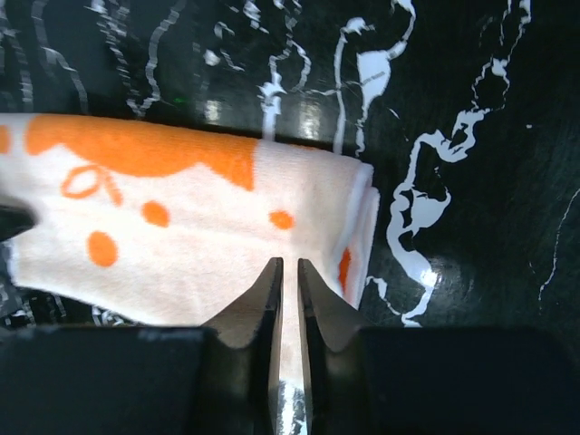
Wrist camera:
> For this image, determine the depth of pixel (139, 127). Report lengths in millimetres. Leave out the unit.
184
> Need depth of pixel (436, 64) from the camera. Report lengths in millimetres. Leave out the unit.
135
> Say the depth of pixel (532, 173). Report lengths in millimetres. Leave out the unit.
134
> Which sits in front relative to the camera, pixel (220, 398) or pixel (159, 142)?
pixel (220, 398)
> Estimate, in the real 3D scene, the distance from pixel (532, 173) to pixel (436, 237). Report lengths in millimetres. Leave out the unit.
44
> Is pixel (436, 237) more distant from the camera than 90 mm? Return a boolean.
true
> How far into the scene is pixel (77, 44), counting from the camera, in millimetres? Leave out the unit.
204
